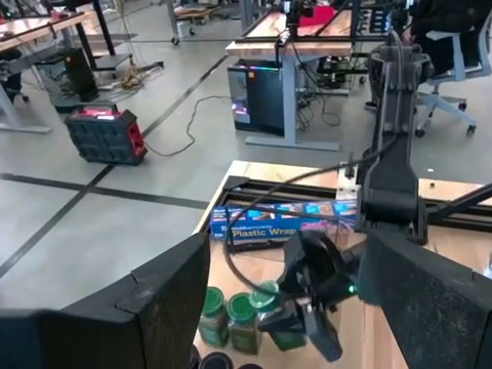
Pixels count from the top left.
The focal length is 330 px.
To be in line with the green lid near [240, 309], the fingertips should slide 3.2 centimetres left.
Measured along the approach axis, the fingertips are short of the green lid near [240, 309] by 28.3 centimetres.
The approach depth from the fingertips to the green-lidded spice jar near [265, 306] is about 27.1 centimetres.
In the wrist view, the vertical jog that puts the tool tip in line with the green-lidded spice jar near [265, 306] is 25.1 centimetres down.
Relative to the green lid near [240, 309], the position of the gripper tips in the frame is higher.
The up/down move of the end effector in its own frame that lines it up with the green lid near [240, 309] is 26.4 centimetres down.
